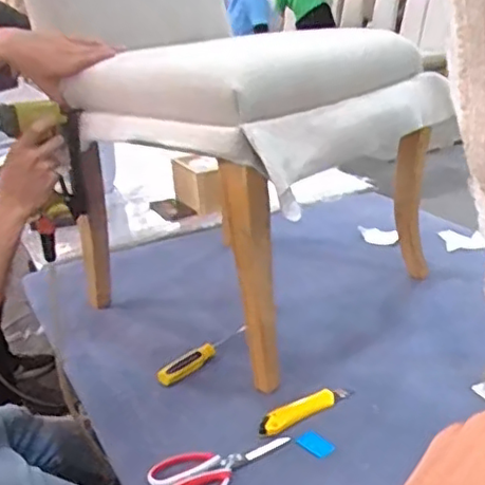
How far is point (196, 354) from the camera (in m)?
1.132
